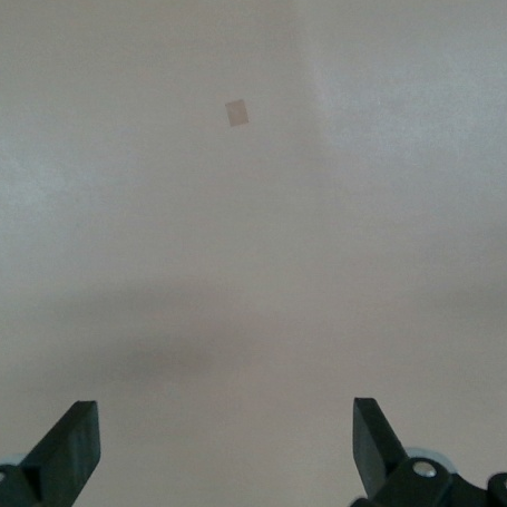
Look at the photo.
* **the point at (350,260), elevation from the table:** 0.0in
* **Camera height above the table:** 21.7in
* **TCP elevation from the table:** 15.6in
